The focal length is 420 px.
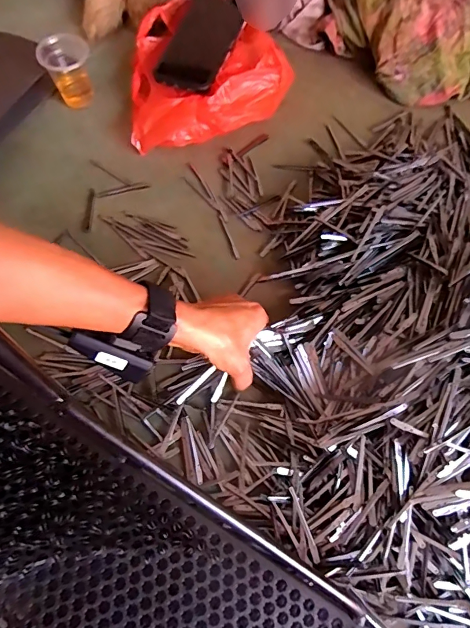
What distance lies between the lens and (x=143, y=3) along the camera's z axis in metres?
0.692

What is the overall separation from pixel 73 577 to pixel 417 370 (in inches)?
12.75

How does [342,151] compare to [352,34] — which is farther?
[352,34]

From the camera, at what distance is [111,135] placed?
0.597m

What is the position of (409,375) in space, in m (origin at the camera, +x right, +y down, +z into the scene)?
(0.157, 0.057, 0.364)

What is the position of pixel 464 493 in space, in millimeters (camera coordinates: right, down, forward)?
(187, 147, 316)

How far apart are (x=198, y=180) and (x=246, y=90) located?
12.8cm

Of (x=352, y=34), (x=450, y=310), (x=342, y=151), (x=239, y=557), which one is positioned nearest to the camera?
(x=239, y=557)

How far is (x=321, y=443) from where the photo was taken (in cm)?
36.3

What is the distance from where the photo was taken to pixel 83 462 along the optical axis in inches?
12.88

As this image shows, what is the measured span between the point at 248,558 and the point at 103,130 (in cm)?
55.5

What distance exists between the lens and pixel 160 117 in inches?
22.70

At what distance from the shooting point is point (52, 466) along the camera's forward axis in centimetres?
32.0

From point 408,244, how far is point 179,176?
0.995 feet

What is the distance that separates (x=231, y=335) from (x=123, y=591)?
215mm

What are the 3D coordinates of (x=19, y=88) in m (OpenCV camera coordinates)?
(-0.282, -0.290, 0.613)

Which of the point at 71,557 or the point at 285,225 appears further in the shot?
the point at 285,225

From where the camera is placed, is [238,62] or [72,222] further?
[238,62]

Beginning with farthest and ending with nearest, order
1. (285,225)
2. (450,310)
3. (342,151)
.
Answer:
(342,151), (285,225), (450,310)

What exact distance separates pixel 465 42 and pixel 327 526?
658mm

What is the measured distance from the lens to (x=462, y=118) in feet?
2.019

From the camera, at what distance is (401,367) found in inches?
14.72

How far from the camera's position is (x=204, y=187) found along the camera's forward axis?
0.569m
